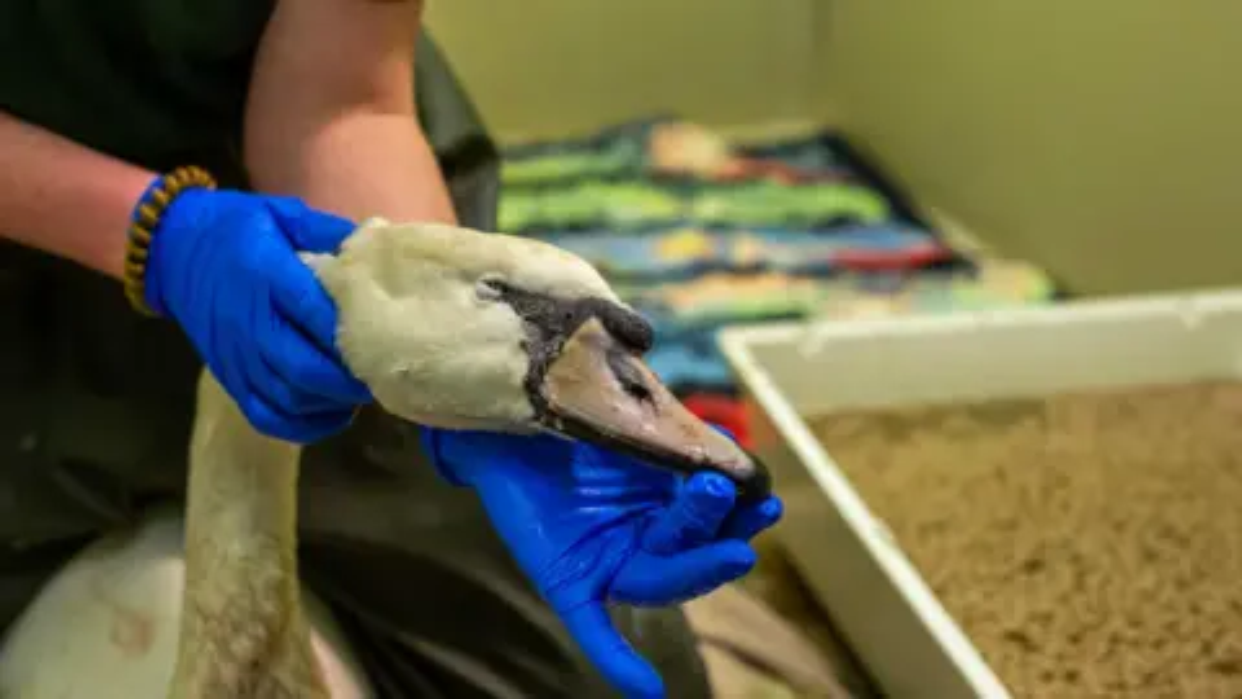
I need the actual distance from the gold-toned bracelet at x=148, y=229 to the blue latex glove at x=257, y=306, not the on-screen one. Report lengths in centimetres.
Answer:
11
Before I do anything, I need to know how wide the blue latex glove at x=257, y=306 is. Report lengths in centimetres.
Answer:
8
The gold-toned bracelet at x=148, y=229 or the patterned blanket, which one's closer?
Answer:
gold-toned bracelet
Tell me the distance between the camera and the blue latex glove at x=257, y=306. Report lengths in centimetres.
Answer:
100
